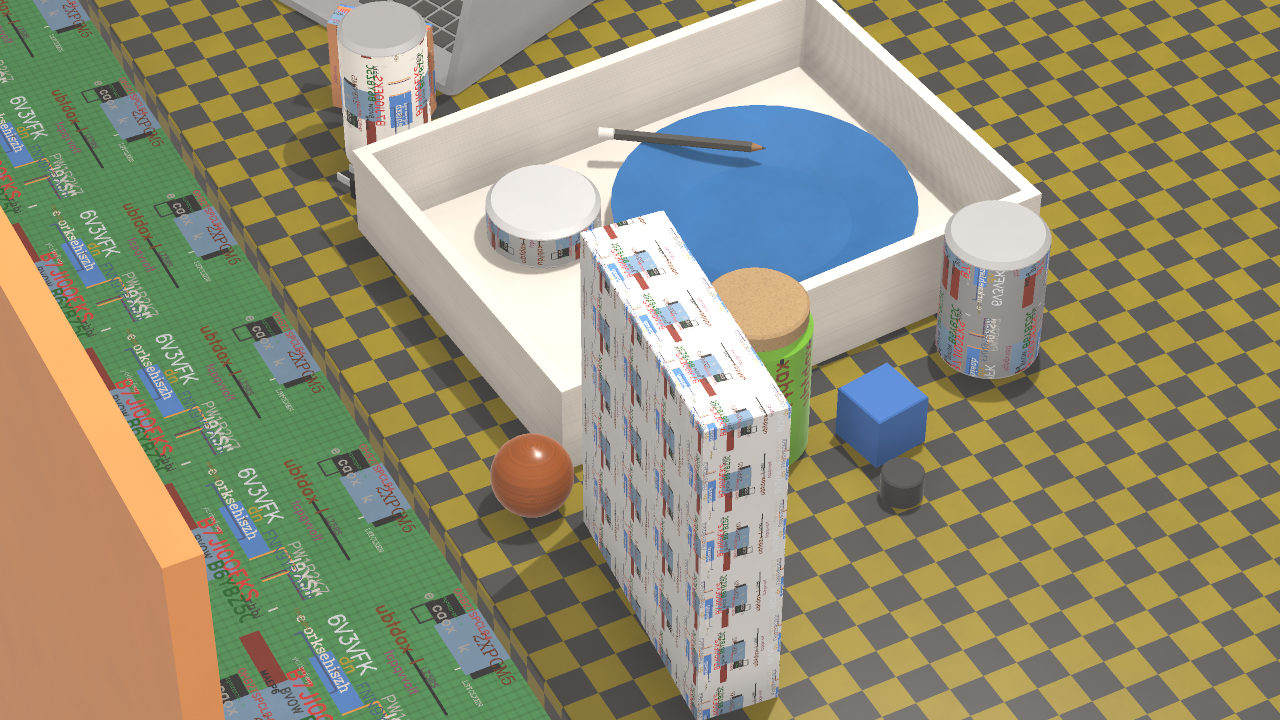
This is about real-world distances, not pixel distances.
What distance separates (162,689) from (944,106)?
1.066 metres

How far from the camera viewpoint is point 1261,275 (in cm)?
244.8

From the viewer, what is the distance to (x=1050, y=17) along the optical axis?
267.6 cm

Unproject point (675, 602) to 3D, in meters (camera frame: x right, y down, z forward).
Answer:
(0.022, 0.153, 2.104)

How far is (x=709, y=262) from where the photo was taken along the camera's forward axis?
8.026ft

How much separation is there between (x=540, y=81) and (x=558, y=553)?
1.386ft

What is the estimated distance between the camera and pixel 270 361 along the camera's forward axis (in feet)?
12.222

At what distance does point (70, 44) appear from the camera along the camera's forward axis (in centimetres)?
414.8

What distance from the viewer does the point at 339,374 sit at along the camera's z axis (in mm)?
2371

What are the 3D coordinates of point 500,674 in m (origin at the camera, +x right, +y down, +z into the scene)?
(-0.141, 0.319, 3.385)

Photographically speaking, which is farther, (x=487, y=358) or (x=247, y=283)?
(x=247, y=283)

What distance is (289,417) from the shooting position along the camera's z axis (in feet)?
12.006

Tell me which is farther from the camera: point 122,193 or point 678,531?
point 122,193

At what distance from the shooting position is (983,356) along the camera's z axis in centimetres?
234.6

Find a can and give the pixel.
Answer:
(382, 72)

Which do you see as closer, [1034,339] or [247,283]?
[1034,339]

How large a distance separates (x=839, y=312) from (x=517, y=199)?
26.3 cm

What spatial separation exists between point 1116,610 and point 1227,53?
2.027 feet
